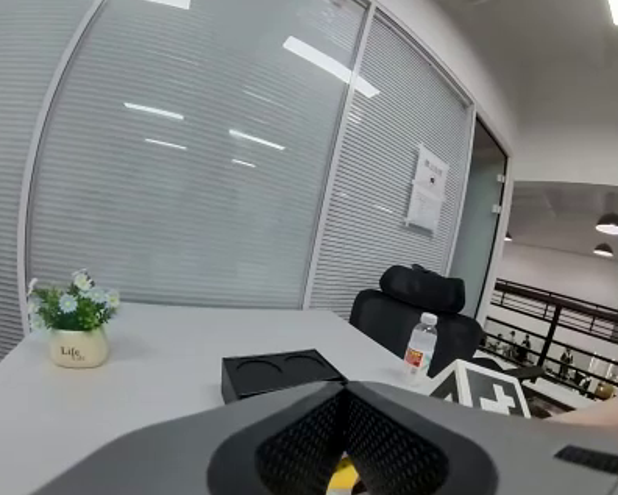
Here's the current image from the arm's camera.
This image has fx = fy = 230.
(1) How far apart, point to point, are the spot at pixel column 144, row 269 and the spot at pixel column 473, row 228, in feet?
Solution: 9.1 ft
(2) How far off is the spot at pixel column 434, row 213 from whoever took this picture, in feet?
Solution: 4.7 ft
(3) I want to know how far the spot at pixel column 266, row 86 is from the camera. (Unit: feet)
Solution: 2.9 ft
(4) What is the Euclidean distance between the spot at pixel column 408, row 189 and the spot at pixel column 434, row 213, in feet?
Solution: 1.0 ft
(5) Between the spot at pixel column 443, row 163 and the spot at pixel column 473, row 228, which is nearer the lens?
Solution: the spot at pixel column 443, row 163
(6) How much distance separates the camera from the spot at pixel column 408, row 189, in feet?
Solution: 4.2 ft
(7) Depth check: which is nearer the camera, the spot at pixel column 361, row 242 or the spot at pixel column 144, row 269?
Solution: the spot at pixel column 144, row 269
